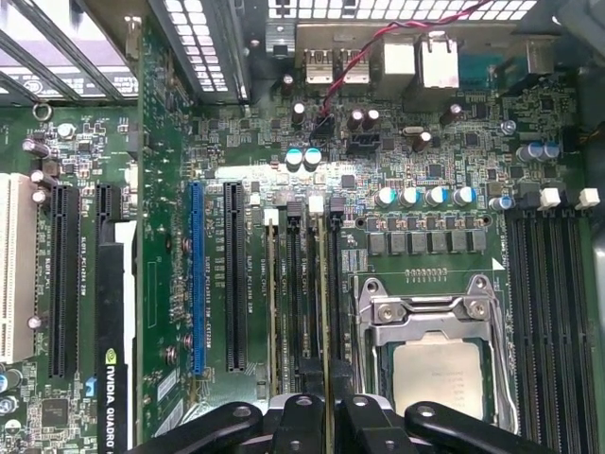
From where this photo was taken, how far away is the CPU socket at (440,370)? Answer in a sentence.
That's 17.9cm.

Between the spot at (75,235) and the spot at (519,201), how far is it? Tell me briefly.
Approximately 22.2cm.

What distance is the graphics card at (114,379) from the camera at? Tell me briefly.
Estimated at 11.3cm.

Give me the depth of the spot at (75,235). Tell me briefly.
18.1cm from the camera.

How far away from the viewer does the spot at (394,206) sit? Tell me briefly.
Somewhere near 19.2cm.

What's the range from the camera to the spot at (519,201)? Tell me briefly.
Depth: 18.9cm.

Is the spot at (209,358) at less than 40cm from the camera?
yes

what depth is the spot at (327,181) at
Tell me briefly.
Maybe 19.2cm.

